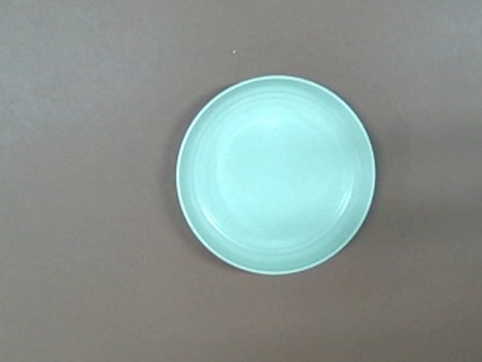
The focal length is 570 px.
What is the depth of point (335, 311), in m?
0.563
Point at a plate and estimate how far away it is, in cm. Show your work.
Pixel: (275, 165)
Edge pixels: (178, 194), (372, 155)
Apparent span = sqrt((372 - 178)**2 + (194 - 155)**2) = 198 px
Physical span ~ 18.3 cm
Distance = focal length * physical span / apparent span = 570 * 18.3 / 198 = 52.7 cm
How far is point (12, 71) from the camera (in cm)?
52.6
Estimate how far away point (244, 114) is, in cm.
53.1
